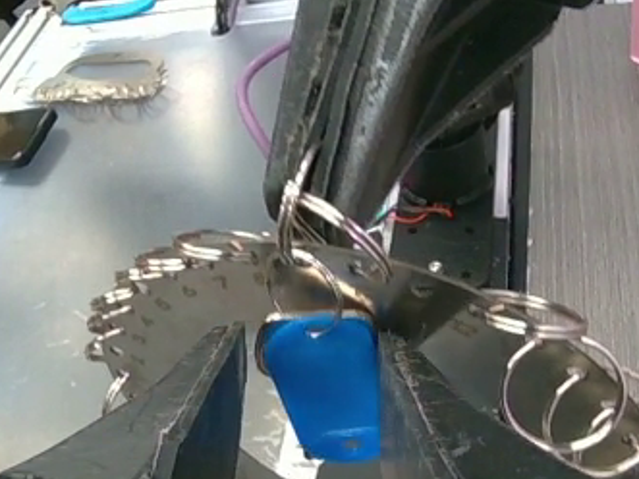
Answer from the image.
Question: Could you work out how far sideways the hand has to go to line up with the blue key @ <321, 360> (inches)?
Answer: right 0.1 inches

